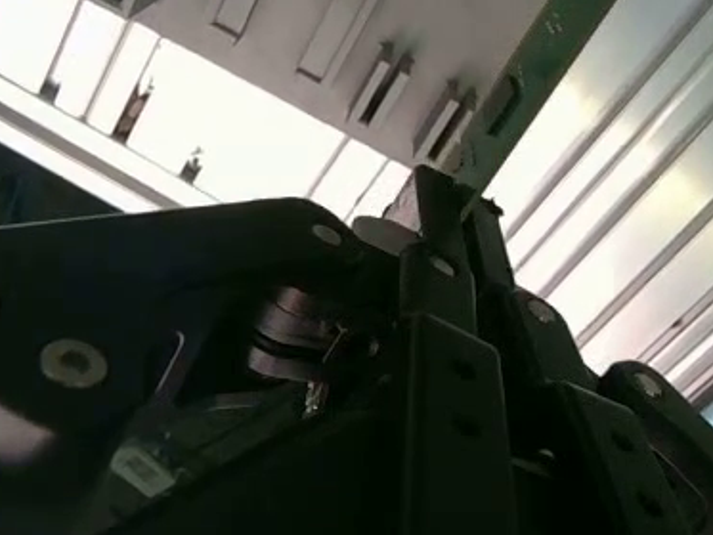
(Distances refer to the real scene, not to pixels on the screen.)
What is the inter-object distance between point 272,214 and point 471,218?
5.3 centimetres

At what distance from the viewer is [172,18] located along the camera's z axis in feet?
1.164

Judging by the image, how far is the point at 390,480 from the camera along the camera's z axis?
0.077 meters

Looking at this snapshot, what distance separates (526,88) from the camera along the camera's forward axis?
16.1 cm

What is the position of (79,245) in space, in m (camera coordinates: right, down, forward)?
(-0.033, -0.003, 0.091)

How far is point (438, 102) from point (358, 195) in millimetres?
71

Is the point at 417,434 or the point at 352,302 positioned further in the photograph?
the point at 352,302

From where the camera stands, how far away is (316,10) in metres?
0.345

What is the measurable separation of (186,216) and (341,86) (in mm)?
270

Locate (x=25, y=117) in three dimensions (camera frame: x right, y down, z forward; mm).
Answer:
(-173, -79, 405)

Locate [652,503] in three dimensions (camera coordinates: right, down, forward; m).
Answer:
(0.034, 0.027, 0.084)

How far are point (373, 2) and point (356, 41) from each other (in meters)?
0.020

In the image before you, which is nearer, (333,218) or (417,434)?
(417,434)

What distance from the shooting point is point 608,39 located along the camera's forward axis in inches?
13.70

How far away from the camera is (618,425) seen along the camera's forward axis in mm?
97

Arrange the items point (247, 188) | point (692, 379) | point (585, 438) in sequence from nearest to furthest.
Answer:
point (585, 438) < point (247, 188) < point (692, 379)

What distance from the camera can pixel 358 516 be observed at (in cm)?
7.5

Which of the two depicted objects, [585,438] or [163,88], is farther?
[163,88]

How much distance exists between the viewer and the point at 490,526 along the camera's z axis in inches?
2.86

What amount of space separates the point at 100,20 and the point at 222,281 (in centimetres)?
31.4

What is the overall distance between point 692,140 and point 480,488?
34.2 centimetres

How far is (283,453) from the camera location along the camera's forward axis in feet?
0.261

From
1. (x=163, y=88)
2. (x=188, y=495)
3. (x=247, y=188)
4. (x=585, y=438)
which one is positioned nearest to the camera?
(x=188, y=495)
